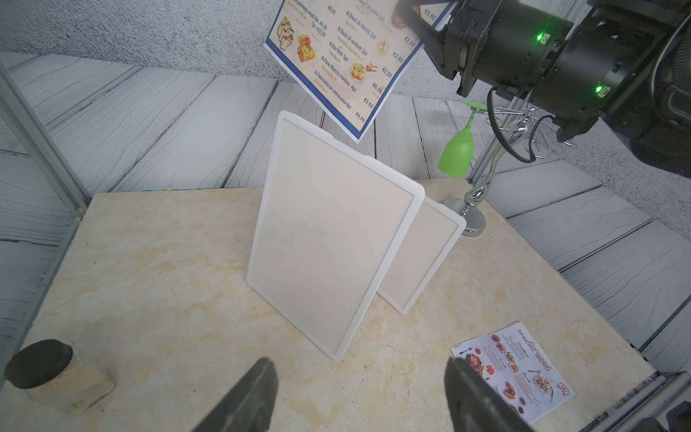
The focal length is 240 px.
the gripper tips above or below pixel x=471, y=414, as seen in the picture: above
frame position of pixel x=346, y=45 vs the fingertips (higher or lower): higher
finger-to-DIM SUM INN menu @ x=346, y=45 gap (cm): 28.2
